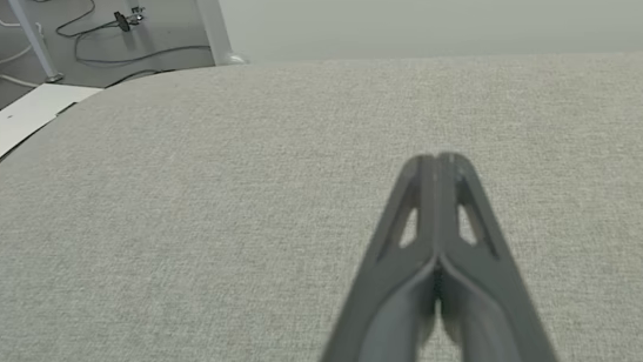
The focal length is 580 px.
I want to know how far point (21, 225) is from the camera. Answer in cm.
Approx. 38 centimetres
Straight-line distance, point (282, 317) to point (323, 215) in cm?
Approx. 7 centimetres
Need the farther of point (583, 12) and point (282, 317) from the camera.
Point (583, 12)
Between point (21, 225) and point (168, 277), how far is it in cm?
Approx. 13 centimetres
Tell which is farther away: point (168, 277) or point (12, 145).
Point (12, 145)
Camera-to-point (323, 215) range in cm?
Approx. 32 centimetres
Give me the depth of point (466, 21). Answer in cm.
Approx. 67 centimetres
